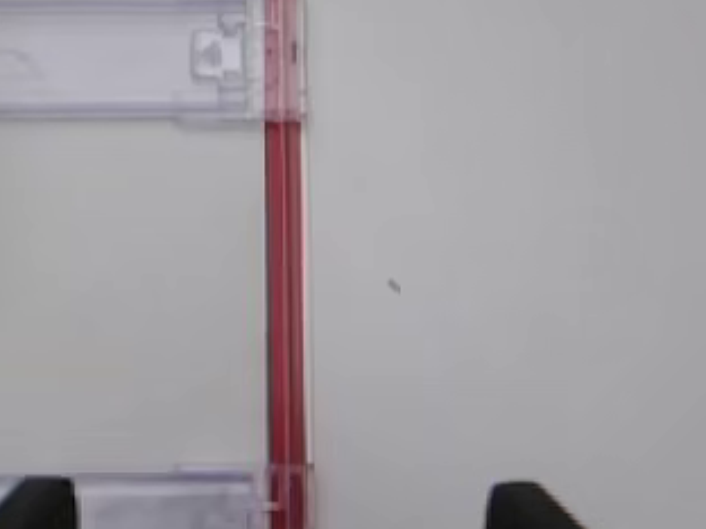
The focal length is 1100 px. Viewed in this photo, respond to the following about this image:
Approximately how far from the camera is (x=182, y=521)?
28.9cm

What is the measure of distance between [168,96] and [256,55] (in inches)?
1.07

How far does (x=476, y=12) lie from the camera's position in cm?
31.4

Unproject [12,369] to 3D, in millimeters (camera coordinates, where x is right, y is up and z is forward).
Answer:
(-91, -28, 292)

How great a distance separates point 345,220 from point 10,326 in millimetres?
95

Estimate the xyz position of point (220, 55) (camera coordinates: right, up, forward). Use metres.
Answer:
(-0.037, 0.059, 0.307)

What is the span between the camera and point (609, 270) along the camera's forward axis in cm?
30.7

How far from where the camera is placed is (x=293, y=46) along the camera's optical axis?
1.012 feet

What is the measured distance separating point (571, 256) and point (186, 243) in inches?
4.15

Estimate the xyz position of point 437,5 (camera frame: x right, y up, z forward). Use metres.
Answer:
(0.024, 0.073, 0.313)

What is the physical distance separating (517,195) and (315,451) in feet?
0.292

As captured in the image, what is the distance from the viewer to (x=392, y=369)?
299 mm

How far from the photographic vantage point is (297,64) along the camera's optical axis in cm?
30.8

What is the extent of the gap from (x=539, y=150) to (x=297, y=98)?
0.225 feet

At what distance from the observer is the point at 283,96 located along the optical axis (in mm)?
306

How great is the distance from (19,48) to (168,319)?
8.7cm

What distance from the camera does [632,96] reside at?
0.313 m

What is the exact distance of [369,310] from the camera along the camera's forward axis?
0.301 m
